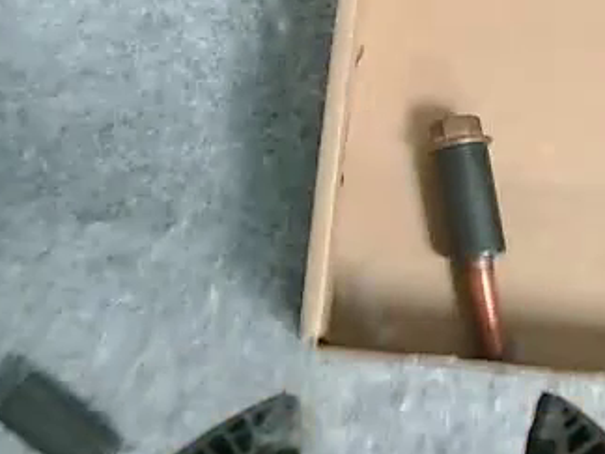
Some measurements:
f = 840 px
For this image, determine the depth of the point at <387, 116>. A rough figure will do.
27 cm
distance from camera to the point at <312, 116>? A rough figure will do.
27 cm
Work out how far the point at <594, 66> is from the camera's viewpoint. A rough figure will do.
27 cm
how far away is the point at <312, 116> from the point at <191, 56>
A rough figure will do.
4 cm
